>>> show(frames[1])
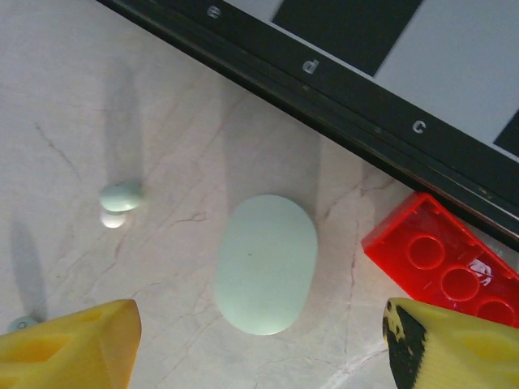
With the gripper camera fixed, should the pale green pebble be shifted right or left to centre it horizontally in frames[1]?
right

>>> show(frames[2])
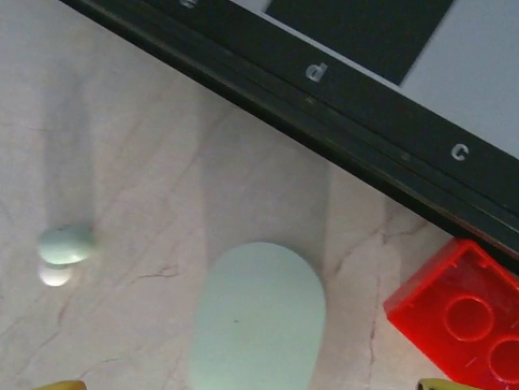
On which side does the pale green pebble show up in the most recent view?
left

